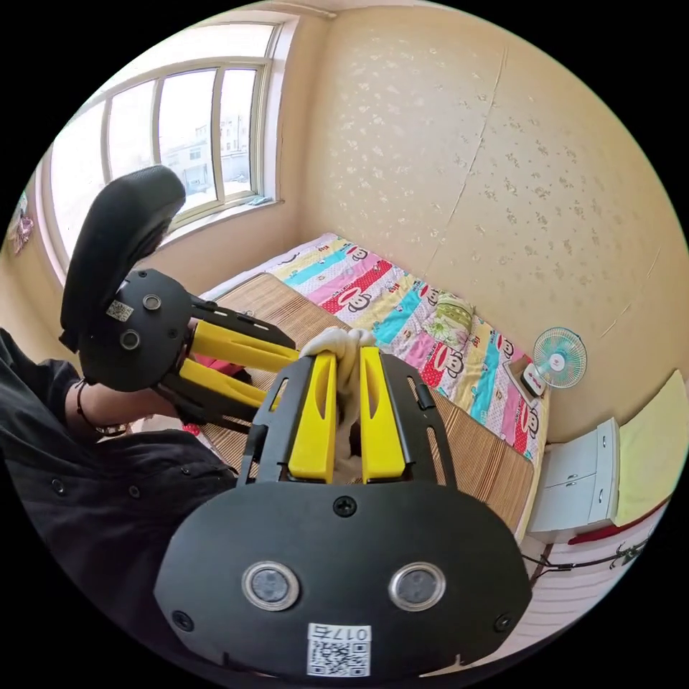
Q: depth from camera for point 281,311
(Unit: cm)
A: 112.5
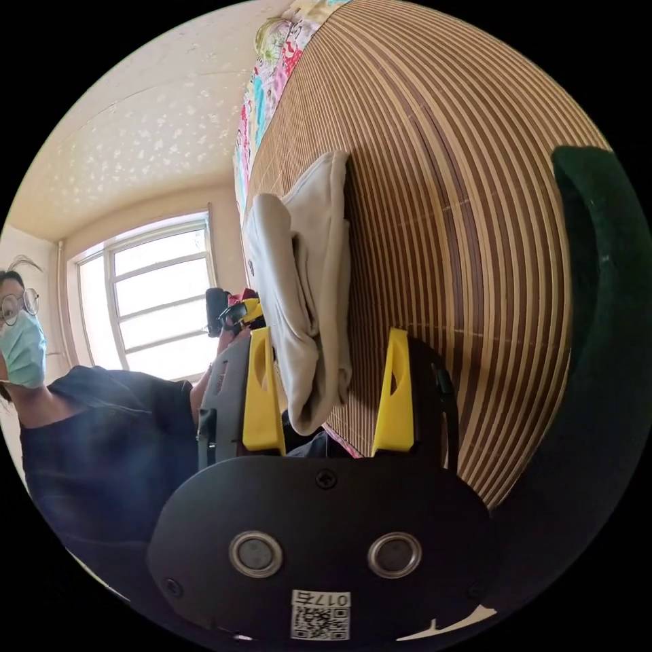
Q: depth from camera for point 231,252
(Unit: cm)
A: 181.8
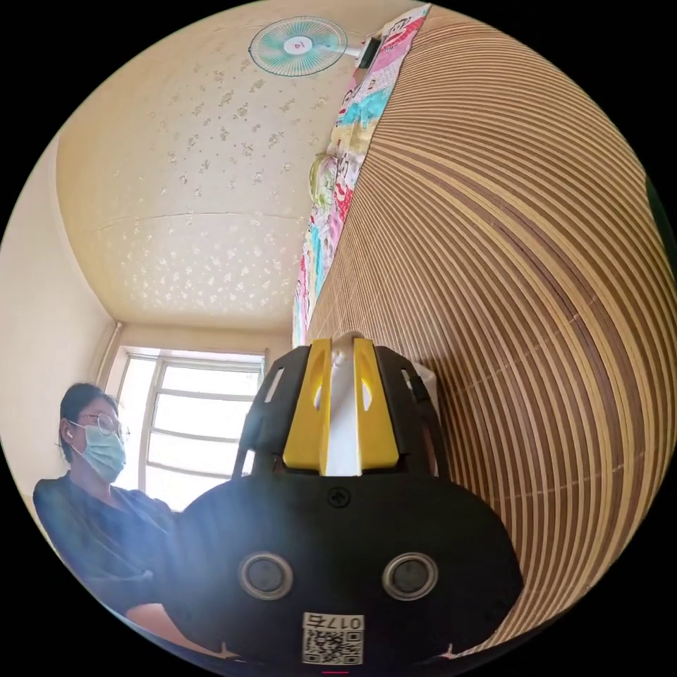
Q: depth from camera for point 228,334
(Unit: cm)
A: 225.0
